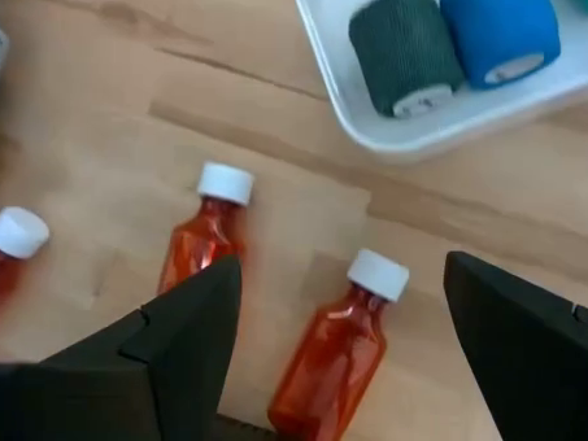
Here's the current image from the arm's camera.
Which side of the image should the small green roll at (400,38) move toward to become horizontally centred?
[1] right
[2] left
2
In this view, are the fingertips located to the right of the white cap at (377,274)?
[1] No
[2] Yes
1
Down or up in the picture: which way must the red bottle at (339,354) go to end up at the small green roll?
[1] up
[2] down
1
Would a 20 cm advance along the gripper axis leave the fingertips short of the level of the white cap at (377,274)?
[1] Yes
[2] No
2
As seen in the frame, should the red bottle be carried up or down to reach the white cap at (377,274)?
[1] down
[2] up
2
